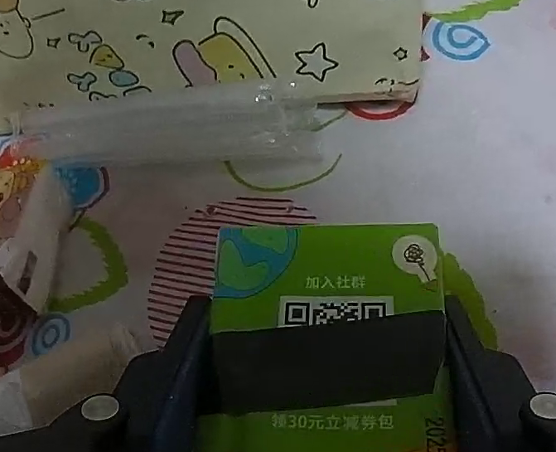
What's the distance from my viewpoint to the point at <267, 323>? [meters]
About 0.105 m.
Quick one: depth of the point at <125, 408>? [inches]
About 3.2 in.
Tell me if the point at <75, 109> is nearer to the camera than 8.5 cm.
No.
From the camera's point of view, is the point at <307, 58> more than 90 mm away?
Yes.
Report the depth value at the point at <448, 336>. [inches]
About 3.9 in.
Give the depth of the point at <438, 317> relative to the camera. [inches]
About 3.9 in.
